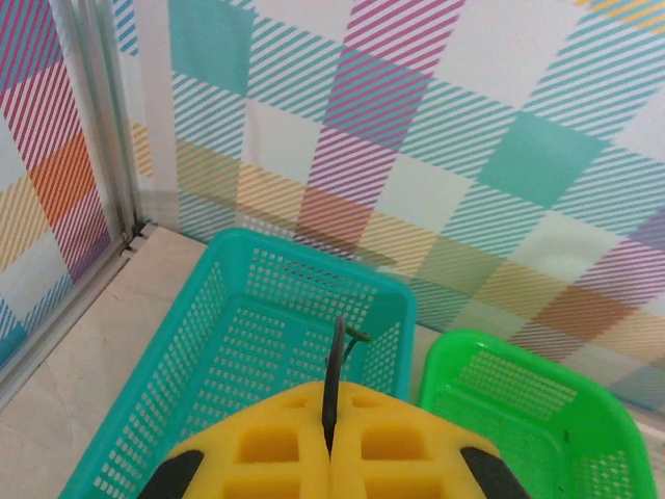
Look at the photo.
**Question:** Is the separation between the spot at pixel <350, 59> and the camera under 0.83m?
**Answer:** yes

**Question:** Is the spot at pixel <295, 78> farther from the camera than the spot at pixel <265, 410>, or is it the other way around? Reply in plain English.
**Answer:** Between the spot at pixel <295, 78> and the spot at pixel <265, 410>, the more distant from the lens is the spot at pixel <295, 78>.

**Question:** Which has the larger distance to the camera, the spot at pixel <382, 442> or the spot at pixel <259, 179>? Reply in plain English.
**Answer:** In this photo, of the spot at pixel <382, 442> and the spot at pixel <259, 179>, the more distant one is the spot at pixel <259, 179>.

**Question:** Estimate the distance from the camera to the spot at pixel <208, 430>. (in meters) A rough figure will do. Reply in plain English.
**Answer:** Along the camera's viewing axis, the spot at pixel <208, 430> is 0.07m out.

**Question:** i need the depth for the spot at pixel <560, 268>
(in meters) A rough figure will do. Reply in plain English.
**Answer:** Seen from the camera, the spot at pixel <560, 268> lies at a depth of 0.49m.

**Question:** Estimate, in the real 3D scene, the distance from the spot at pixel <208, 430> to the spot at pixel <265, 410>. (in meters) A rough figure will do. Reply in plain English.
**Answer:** Measured point to point, the spot at pixel <208, 430> and the spot at pixel <265, 410> are 0.01m apart.

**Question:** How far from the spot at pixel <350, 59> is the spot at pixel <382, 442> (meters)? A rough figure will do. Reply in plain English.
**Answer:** Taking depth into account, the spot at pixel <382, 442> and the spot at pixel <350, 59> are 0.38m apart.

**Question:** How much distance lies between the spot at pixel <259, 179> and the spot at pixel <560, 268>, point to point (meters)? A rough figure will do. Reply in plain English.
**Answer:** In the real scene, the spot at pixel <259, 179> and the spot at pixel <560, 268> are separated by 0.39m, point to point.

